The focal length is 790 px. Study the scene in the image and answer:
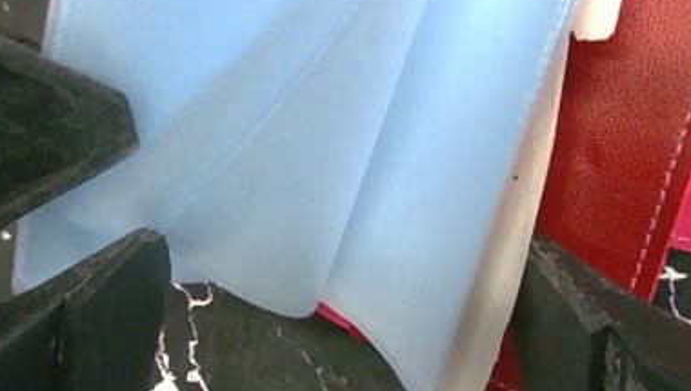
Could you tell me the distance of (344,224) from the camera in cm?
14.4

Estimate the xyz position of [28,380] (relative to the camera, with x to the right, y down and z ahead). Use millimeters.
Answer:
(-35, 21, 90)

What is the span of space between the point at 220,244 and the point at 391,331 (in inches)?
1.39

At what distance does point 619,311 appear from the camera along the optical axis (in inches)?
3.88

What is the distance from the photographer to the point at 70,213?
0.144 m

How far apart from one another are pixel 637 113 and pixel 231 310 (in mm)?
116

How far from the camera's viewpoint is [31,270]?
147mm

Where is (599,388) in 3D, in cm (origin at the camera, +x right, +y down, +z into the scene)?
(2.9, 2.2, 9.0)

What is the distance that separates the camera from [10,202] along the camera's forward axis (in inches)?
5.05

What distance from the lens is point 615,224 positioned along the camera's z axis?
136 mm

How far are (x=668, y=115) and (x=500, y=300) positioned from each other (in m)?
0.042

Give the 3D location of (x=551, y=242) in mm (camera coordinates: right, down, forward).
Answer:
(35, 8, 132)

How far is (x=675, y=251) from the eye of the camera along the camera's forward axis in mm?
160

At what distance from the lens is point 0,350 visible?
0.292 feet

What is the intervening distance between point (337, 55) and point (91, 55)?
0.135 ft

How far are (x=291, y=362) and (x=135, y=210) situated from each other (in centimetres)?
7.2

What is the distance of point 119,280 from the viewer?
0.121 meters
